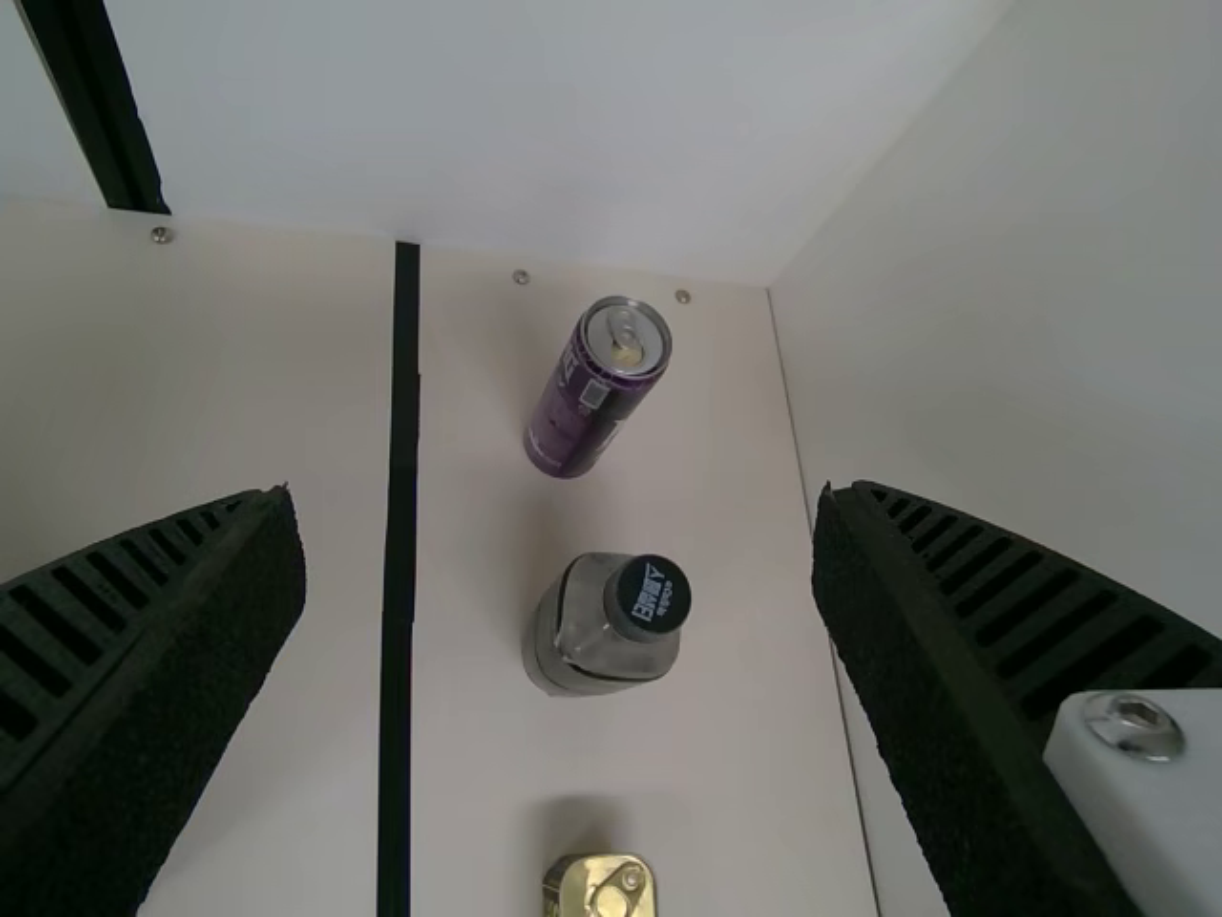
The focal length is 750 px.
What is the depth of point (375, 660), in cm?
45.9
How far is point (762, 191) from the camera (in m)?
0.57
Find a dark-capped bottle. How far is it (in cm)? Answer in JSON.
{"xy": [610, 627], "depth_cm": 36.6}
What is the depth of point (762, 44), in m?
0.45
